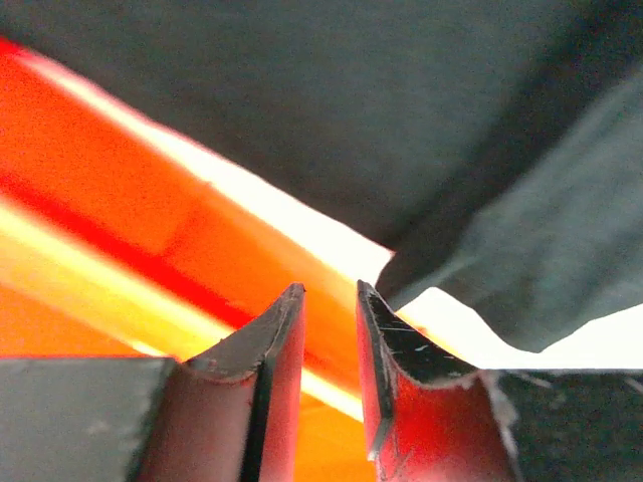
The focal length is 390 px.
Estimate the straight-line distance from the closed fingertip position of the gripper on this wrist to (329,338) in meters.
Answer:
0.047

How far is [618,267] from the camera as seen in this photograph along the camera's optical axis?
0.597 ft

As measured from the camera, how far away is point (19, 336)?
1.105 feet

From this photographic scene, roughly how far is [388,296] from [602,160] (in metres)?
0.129

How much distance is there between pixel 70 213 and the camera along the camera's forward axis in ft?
0.467

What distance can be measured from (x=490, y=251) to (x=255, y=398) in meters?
0.168

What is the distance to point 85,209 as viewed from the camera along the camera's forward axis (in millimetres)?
147

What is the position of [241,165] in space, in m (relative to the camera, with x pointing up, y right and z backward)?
(0.037, -0.042, -0.192)

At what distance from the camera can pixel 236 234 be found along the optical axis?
0.192 metres

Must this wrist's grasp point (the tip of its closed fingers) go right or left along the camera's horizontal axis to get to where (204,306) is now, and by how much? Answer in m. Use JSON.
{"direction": "left", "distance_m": 0.049}

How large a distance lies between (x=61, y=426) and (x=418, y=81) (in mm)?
144

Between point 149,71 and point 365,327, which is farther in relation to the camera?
point 149,71

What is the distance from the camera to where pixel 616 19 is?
0.115 meters

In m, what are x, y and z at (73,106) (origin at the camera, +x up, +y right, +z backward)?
(0.060, -0.113, -0.174)

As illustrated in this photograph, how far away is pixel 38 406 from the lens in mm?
32

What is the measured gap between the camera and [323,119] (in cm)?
16.3

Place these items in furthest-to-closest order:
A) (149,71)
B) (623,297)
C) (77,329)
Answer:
(77,329), (623,297), (149,71)

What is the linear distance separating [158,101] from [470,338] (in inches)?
8.81

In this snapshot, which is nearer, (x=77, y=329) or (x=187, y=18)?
(x=187, y=18)

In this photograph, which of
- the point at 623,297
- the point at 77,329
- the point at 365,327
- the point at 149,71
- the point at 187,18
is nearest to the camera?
the point at 365,327

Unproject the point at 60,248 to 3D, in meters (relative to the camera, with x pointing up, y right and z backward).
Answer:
(-0.002, -0.092, -0.135)

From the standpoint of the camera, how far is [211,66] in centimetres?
15.8

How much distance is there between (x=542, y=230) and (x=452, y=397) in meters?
0.165

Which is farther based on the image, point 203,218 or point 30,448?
point 203,218

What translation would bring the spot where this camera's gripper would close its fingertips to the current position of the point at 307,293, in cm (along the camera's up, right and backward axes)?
(-0.7, -1.0, -4.8)

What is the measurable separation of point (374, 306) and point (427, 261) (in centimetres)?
10.4

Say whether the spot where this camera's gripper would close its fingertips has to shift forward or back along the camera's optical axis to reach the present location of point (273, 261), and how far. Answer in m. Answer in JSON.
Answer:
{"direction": "forward", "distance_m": 0.048}
